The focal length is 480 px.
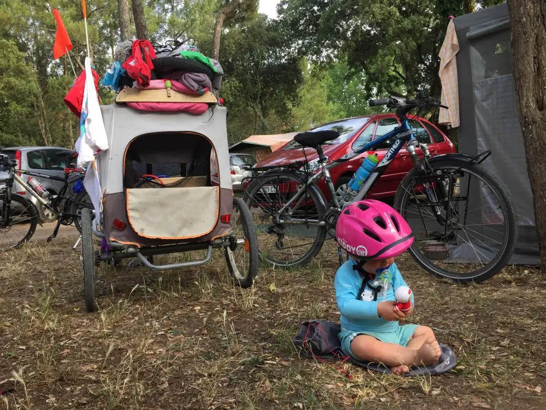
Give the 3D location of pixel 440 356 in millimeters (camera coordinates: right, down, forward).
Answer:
(863, 779, 2459)

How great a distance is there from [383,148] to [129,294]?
106 inches

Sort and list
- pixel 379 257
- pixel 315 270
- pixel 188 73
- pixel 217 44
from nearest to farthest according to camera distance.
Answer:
pixel 379 257, pixel 188 73, pixel 315 270, pixel 217 44

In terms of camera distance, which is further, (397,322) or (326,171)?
(326,171)

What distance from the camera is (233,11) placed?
22562mm

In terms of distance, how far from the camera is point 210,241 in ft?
12.6

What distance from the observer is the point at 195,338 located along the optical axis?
305 cm

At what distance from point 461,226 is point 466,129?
1.46 metres

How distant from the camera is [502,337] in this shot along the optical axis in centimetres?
283

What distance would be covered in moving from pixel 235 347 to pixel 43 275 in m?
3.29

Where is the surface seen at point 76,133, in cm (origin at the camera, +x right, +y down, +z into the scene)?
(-1356, -491, 3284)

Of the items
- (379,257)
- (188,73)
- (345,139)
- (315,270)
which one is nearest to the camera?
(379,257)

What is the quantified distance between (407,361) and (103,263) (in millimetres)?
3997

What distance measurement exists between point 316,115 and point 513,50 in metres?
40.2

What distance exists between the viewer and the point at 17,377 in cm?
236

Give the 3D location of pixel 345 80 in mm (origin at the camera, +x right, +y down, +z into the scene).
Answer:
(3313, -5671, 21672)

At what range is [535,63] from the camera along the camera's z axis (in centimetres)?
391

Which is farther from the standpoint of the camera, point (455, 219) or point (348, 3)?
point (348, 3)

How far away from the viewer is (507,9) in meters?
4.55

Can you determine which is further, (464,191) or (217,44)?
(217,44)

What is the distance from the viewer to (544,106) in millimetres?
3916

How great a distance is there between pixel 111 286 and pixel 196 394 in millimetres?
1956

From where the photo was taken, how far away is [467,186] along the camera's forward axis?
442 cm
